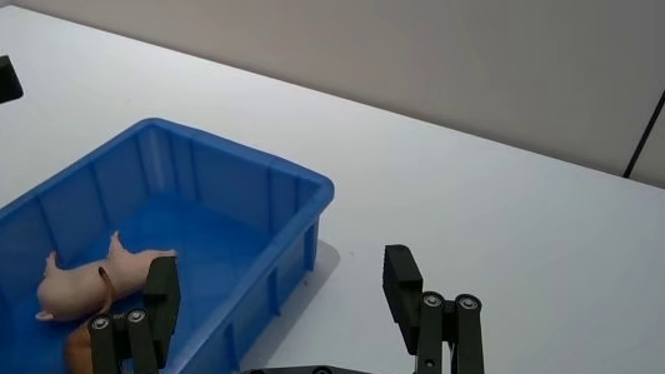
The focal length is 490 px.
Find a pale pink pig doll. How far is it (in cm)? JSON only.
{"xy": [70, 294], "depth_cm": 31.3}
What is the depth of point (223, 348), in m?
0.274
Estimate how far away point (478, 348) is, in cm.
13.8
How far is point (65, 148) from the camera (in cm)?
51.2
